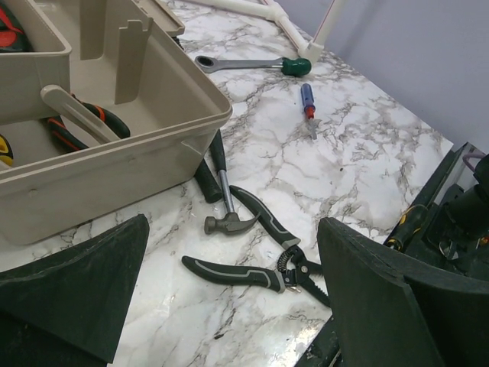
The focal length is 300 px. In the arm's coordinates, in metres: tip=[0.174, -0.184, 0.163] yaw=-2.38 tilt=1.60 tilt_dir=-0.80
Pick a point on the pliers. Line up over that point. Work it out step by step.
Pliers: at (283, 278)
Where the gripper would land: (183, 320)
Gap right in the image: about 0.095 m
Gap up in the image: about 0.049 m
Image right, in the arm's axes = (cos(yaw), sin(yaw)) = (cos(-2.38), sin(-2.38)) = (-0.724, -0.690)
Image up, in the arm's axes = (-sin(yaw), cos(yaw)) = (0.690, -0.724)
Move = gap right * image right + gap up * image up = 0.095 * (-0.724, -0.690) + 0.049 * (0.690, -0.724) = (-0.035, -0.101) m
Target = tip + move = (0.174, -0.184) + (-0.035, -0.101) = (0.139, -0.285) m
Length of the move = sqrt((-0.035)^2 + (-0.101)^2) = 0.107 m
Lined up before the move (within 0.02 m)? 0.107 >= 0.02, so no
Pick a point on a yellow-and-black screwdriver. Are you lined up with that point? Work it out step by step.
Yellow-and-black screwdriver: at (411, 221)
Where the gripper would land: (183, 320)
Gap right in the image: about 0.306 m
Gap up in the image: about 0.164 m
Image right, in the arm's axes = (cos(yaw), sin(yaw)) = (cos(-2.38), sin(-2.38)) = (-0.724, -0.690)
Image up, in the arm's axes = (-sin(yaw), cos(yaw)) = (0.690, -0.724)
Move = gap right * image right + gap up * image up = 0.306 * (-0.724, -0.690) + 0.164 * (0.690, -0.724) = (-0.108, -0.330) m
Target = tip + move = (0.174, -0.184) + (-0.108, -0.330) = (0.066, -0.514) m
Length of the move = sqrt((-0.108)^2 + (-0.330)^2) = 0.347 m
Lined up (within 0.02 m)? 0.347 >= 0.02, so no
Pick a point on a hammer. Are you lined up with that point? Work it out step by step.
Hammer: at (230, 225)
Where the gripper would land: (183, 320)
Gap right in the image: about 0.034 m
Gap up in the image: about 0.095 m
Image right, in the arm's axes = (cos(yaw), sin(yaw)) = (cos(-2.38), sin(-2.38)) = (-0.724, -0.690)
Image up, in the arm's axes = (-sin(yaw), cos(yaw)) = (0.690, -0.724)
Move = gap right * image right + gap up * image up = 0.034 * (-0.724, -0.690) + 0.095 * (0.690, -0.724) = (0.041, -0.092) m
Target = tip + move = (0.174, -0.184) + (0.041, -0.092) = (0.215, -0.276) m
Length of the move = sqrt(0.041^2 + (-0.092)^2) = 0.101 m
Lined up (within 0.02 m)? 0.101 >= 0.02, so no
